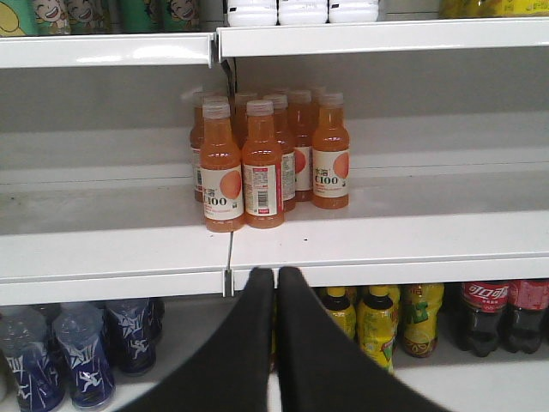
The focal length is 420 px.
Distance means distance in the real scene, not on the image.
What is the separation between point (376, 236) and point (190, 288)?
0.282m

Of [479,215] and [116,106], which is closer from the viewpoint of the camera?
[479,215]

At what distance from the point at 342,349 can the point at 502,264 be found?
1.926 ft

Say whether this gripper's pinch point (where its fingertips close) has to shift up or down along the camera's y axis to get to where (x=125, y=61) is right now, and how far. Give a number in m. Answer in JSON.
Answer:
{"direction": "up", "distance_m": 0.170}

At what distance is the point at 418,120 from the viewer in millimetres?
857

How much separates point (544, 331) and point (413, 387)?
12.11 inches

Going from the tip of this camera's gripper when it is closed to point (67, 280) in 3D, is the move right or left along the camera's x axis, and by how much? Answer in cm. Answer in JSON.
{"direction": "left", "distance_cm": 26.7}

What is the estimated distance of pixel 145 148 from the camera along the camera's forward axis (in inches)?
33.48

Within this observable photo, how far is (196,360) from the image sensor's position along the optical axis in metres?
0.073

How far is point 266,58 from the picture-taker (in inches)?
31.95

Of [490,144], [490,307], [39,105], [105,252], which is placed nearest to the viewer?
[105,252]

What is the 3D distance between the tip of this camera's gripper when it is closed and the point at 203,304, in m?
0.897

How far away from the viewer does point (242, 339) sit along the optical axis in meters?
0.080

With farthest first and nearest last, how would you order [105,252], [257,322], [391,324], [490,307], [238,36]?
[490,307], [391,324], [105,252], [238,36], [257,322]

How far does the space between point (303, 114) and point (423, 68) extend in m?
0.277

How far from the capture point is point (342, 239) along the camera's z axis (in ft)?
2.078

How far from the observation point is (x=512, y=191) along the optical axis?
0.792 m

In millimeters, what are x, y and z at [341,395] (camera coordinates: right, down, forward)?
(10, 29, 62)

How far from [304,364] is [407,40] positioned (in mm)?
459

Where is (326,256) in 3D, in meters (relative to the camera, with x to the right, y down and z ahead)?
(0.074, 0.088, 0.589)

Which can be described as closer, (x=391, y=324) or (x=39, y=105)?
(x=391, y=324)

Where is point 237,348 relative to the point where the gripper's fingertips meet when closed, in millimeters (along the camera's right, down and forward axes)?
(-7, -2, -44)

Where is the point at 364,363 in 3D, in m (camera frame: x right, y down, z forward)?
(0.016, 0.029, 0.072)

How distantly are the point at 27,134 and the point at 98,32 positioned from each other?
297 mm

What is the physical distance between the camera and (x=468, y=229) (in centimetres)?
65.4

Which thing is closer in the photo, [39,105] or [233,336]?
[233,336]

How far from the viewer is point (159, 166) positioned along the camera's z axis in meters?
0.862
